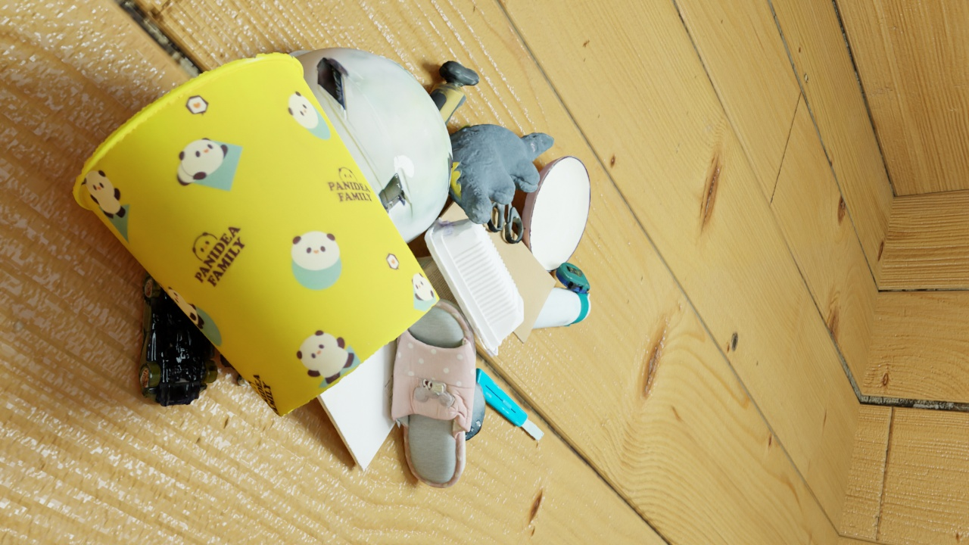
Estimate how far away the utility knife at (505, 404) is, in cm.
108.8
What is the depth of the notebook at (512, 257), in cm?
101.3
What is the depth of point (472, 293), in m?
0.851
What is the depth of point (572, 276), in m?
1.135
